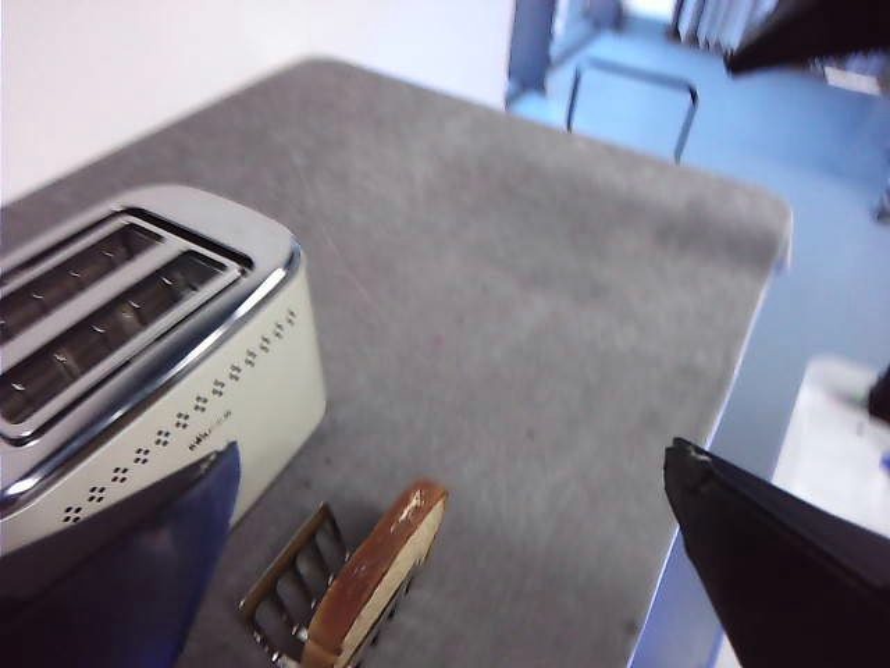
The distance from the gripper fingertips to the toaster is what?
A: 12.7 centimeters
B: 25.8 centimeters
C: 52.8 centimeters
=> B
